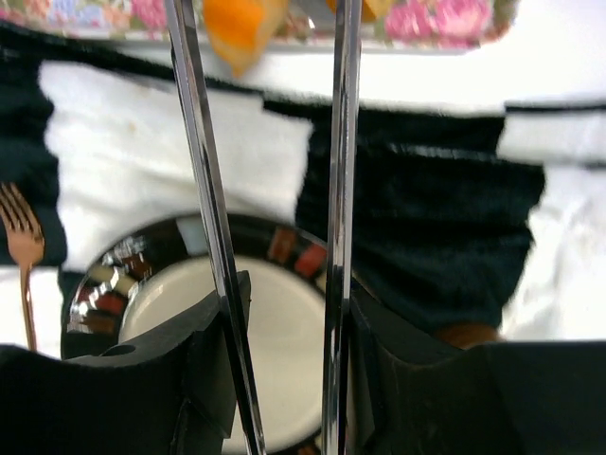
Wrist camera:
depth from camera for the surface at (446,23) 22.2 cm
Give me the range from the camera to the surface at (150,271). 24.0 cm
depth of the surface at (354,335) 8.5 cm
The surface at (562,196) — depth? 23.7 cm
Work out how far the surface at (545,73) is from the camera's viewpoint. 23.1 cm
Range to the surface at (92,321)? 24.4 cm
